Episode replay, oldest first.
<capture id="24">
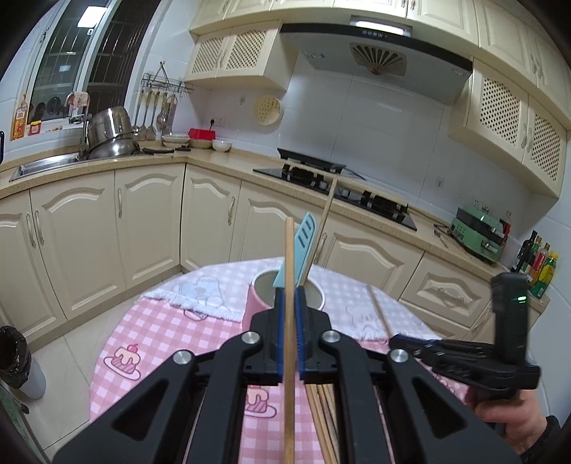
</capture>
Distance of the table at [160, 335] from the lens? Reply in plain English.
From the viewpoint of this photo, the table at [160, 335] is 23.4 cm away.
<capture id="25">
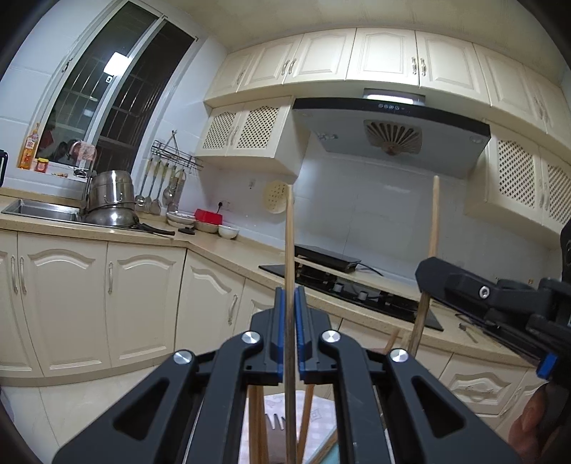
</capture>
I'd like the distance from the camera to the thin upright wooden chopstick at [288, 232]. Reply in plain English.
The distance from the camera to the thin upright wooden chopstick at [288, 232] is 14.8 cm.
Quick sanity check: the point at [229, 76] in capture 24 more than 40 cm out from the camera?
yes
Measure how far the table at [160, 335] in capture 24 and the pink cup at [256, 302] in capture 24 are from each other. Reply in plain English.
From the table at [160, 335] in capture 24 to the pink cup at [256, 302] in capture 24 it is 15.6 cm.
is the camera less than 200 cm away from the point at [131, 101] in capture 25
yes
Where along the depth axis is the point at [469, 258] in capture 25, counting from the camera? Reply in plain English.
The camera depth at the point at [469, 258] in capture 25 is 89.4 cm.
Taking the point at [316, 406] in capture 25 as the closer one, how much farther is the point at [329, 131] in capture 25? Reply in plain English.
From the viewpoint, the point at [329, 131] in capture 25 is farther than the point at [316, 406] in capture 25 by approximately 78.5 cm.
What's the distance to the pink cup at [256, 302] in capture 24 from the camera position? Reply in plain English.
The camera depth at the pink cup at [256, 302] in capture 24 is 20.4 cm.
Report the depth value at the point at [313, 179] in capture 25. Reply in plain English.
Judging by eye, the point at [313, 179] in capture 25 is 137.5 cm from the camera.
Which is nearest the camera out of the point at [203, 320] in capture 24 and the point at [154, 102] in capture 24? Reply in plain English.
For the point at [203, 320] in capture 24 versus the point at [154, 102] in capture 24, closer to the camera is the point at [203, 320] in capture 24.
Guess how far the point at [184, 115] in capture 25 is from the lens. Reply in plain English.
The z-distance from the camera to the point at [184, 115] in capture 25 is 130.8 cm.
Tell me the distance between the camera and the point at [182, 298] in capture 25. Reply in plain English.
From the lens, the point at [182, 298] in capture 25 is about 104.0 cm away.
